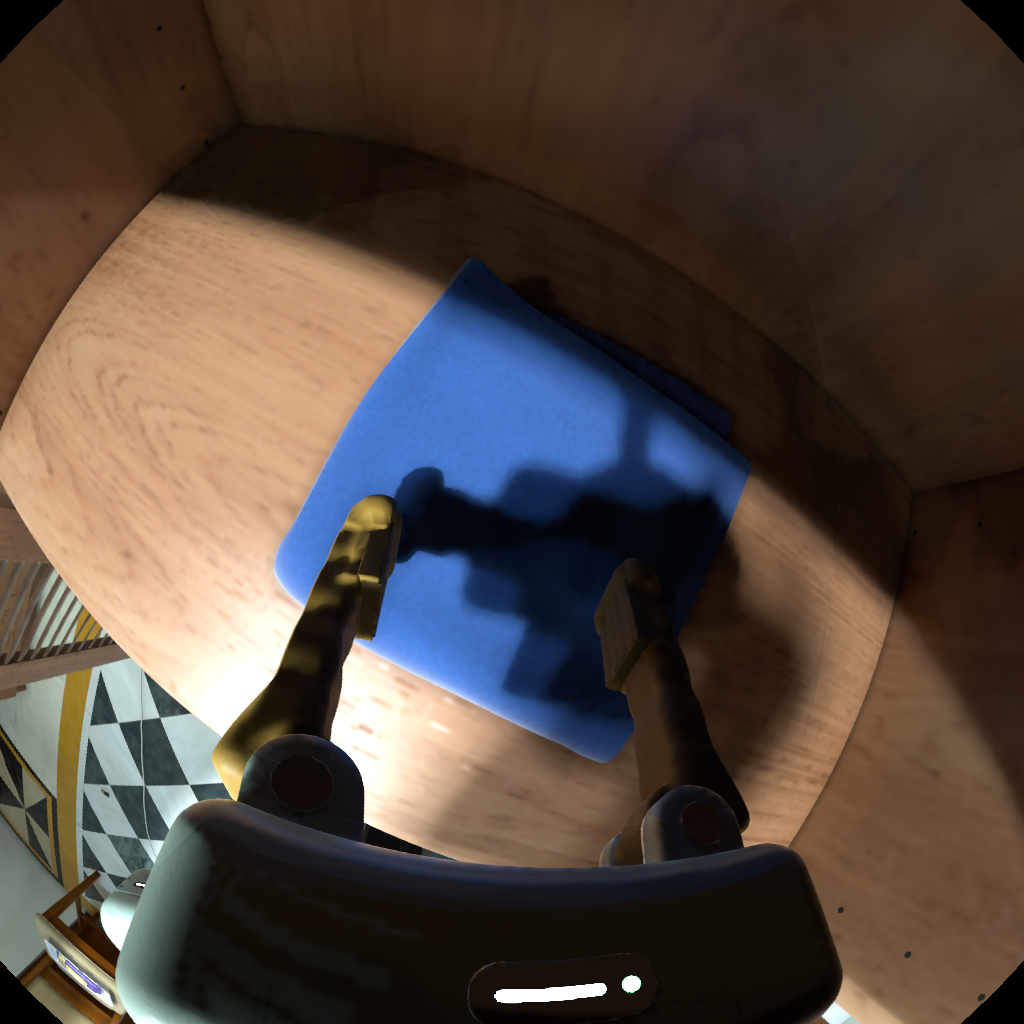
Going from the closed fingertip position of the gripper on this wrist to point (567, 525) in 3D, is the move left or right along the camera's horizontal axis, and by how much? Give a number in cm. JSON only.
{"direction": "right", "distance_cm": 2.4}

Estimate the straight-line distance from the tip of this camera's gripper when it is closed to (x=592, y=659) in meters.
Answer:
0.06

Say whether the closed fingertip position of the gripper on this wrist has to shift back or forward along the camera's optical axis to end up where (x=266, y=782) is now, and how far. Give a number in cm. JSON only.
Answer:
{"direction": "back", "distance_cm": 9.4}

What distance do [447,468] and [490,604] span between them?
54 mm

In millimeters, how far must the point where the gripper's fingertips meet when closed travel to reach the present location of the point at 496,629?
29

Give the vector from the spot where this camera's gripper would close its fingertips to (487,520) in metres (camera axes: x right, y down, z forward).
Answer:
(-0.007, -0.015, 0.020)

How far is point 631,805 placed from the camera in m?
0.17

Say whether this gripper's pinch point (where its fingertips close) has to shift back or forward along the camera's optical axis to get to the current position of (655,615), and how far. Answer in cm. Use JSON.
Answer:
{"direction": "back", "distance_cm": 2.2}

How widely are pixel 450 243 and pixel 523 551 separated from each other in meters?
0.17

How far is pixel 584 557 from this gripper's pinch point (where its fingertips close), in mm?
39

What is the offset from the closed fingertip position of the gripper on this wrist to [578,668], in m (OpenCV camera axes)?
(0.028, 0.042, 0.016)

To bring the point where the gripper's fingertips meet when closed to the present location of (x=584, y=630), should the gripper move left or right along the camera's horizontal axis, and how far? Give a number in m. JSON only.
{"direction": "right", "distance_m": 0.031}

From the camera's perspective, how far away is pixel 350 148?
0.19 meters

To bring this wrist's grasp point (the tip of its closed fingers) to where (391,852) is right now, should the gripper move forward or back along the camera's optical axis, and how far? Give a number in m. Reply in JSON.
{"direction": "back", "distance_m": 0.102}

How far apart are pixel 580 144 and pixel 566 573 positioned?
0.728 feet

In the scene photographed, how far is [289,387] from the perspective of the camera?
16.8 cm

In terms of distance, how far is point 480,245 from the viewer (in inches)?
7.57

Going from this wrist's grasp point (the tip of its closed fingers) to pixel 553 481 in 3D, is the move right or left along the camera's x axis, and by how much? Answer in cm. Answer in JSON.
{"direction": "right", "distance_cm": 1.9}

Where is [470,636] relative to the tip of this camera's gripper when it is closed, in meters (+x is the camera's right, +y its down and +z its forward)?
(-0.013, 0.027, 0.011)

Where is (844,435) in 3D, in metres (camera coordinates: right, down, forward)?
(0.232, -0.053, 0.217)
